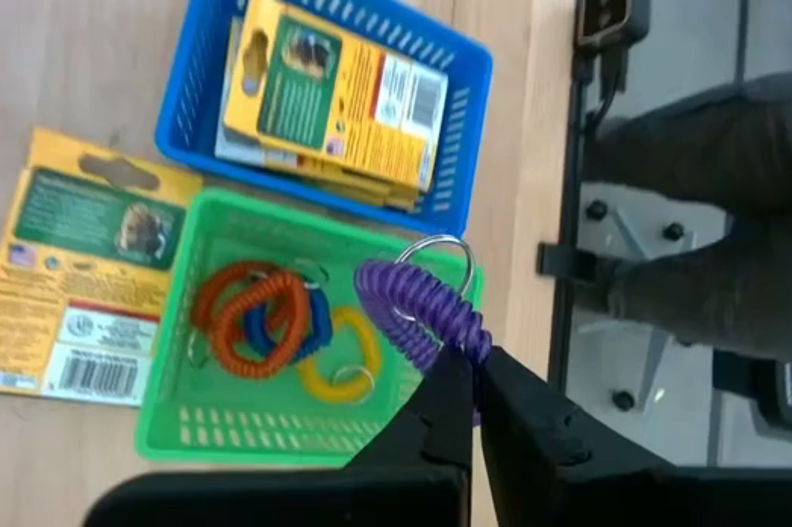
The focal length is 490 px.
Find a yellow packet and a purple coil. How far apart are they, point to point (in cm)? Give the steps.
Yellow packet: at (71, 300), depth: about 21.7 cm
Purple coil: at (399, 286), depth: about 11.5 cm
Offset in the image plane: about 15.2 cm
Depth offset = 21.7 - 11.5 = 10.2 cm
Total distance = sqrt(offset in the image plane^2 + depth offset^2) = sqrt(15.2^2 + 10.2^2) = 18.3 cm
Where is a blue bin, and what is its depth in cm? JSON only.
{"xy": [391, 23], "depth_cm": 26.1}
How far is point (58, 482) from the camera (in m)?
0.22
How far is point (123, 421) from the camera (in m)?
0.23
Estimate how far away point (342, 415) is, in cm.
28.5
